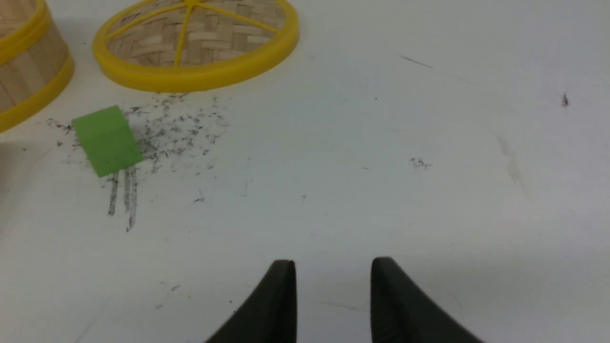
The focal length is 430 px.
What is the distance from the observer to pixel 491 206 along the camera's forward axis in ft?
0.923

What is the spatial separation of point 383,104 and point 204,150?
15.7cm

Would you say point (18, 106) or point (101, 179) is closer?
point (101, 179)

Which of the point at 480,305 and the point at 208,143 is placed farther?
the point at 208,143

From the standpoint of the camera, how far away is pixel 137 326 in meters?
0.232

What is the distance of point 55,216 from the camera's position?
11.63 inches

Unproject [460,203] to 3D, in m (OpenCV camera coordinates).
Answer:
(0.096, 0.016, 0.285)

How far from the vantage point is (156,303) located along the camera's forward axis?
24.2cm

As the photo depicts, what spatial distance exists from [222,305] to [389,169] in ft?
0.489

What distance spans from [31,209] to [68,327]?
0.110m

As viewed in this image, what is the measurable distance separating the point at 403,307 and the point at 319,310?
0.503 feet

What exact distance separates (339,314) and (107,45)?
374 millimetres

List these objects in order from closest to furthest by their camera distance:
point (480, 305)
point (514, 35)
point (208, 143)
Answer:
point (480, 305)
point (208, 143)
point (514, 35)

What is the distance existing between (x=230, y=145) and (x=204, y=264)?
0.115 metres

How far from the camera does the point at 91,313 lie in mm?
239

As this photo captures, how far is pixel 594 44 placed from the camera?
1.414 feet

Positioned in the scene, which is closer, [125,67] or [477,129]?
[477,129]

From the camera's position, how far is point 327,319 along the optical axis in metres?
0.229

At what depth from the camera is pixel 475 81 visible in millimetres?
393

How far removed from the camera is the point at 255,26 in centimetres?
44.6

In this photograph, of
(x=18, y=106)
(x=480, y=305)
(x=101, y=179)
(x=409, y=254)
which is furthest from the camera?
(x=18, y=106)

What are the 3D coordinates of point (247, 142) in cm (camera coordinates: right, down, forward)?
(-5.3, -3.0, 34.6)

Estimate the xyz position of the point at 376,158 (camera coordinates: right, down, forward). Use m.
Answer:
(0.046, -0.016, 0.322)
